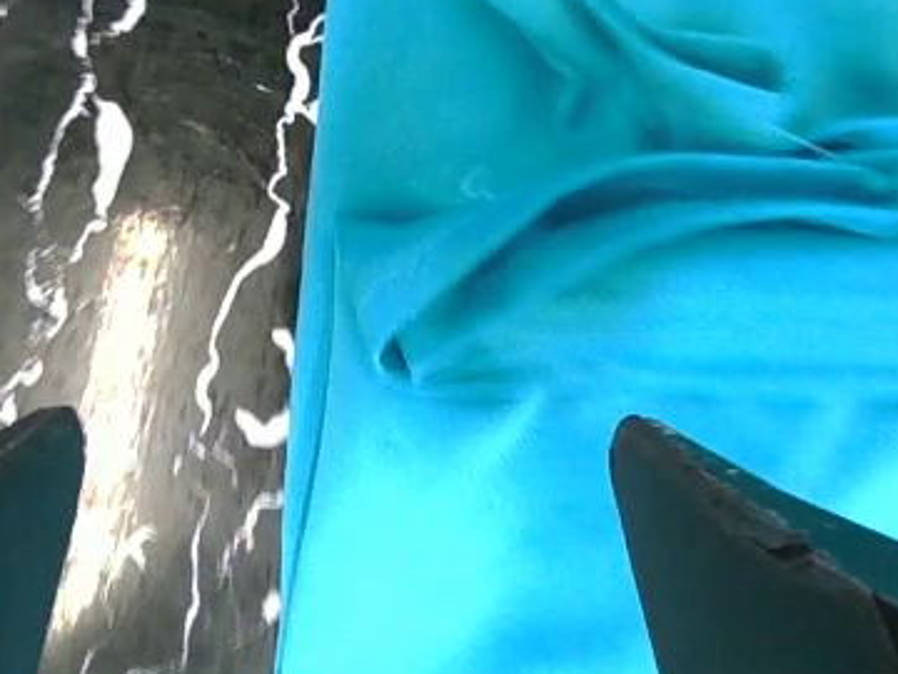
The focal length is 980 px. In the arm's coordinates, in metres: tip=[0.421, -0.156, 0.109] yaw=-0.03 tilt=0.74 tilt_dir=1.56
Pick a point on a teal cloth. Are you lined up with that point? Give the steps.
Teal cloth: pixel (737, 116)
Spot straight below the gripper: (354, 365)
Error right in the image ≈ 0.078 m
Error up in the image ≈ 0.055 m
Image right, in the arm's axes = (cos(yaw), sin(yaw)) = (cos(-0.03), sin(-0.03)) = (1.000, -0.030)
Image up, in the arm's axes = (-sin(yaw), cos(yaw)) = (0.030, 1.000)
Move = error right · image right + error up · image up = 0.078 · (1.000, -0.030) + 0.055 · (0.030, 1.000) = (0.080, 0.053) m
New position = tip + move = (0.421, -0.156) + (0.080, 0.053) = (0.501, -0.103) m
Length of the move = √(0.080² + 0.053²) = 0.096 m
Lined up (within 0.02 m)? 0.096 ≥ 0.02, so no
